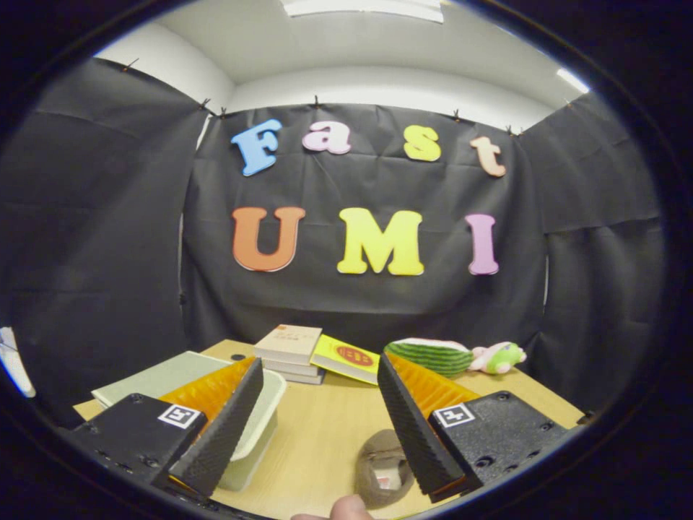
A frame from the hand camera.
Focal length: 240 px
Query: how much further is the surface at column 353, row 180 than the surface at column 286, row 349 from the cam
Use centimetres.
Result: Depth difference is 32.7cm.
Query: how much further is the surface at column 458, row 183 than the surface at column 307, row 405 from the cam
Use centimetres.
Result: Depth difference is 45.6cm.
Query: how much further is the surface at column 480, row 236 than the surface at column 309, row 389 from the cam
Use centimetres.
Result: Depth difference is 37.7cm.
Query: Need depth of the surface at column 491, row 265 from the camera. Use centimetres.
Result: The depth is 89.3cm.
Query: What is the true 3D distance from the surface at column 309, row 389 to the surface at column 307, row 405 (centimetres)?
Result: About 7.5cm, straight-line.
